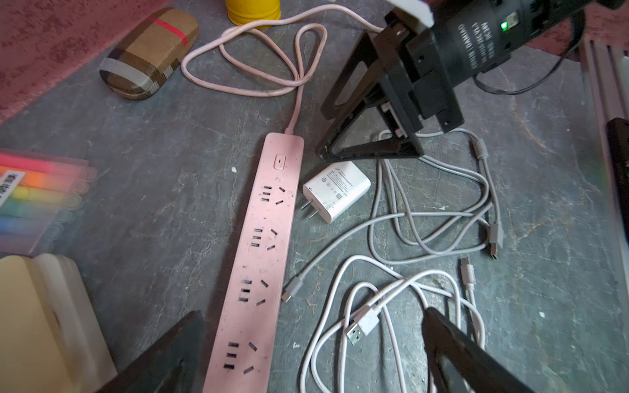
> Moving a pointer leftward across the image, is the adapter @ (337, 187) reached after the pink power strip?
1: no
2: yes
1
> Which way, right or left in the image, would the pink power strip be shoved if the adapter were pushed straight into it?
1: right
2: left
2
